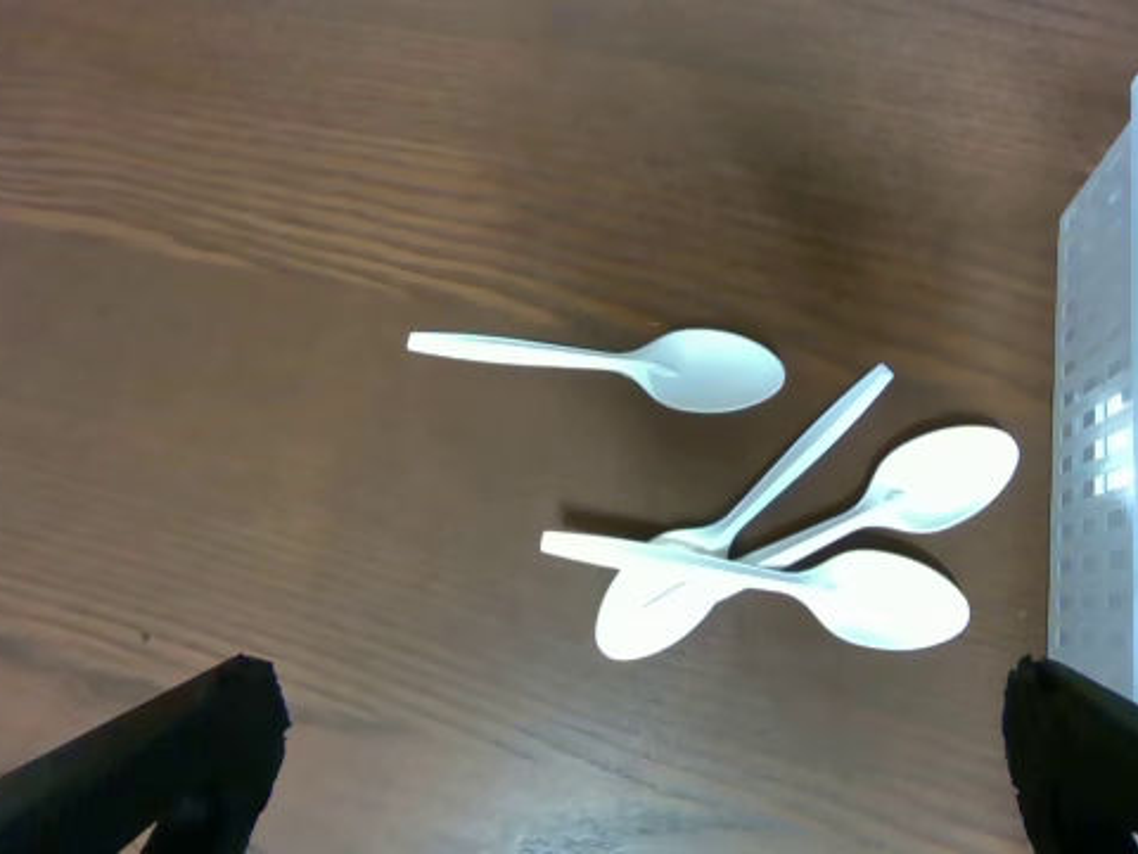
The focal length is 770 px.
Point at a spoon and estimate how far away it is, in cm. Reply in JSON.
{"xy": [890, 606], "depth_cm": 30.5}
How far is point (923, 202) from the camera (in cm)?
35.1
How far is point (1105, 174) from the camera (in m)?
0.289
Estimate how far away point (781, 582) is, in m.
0.305
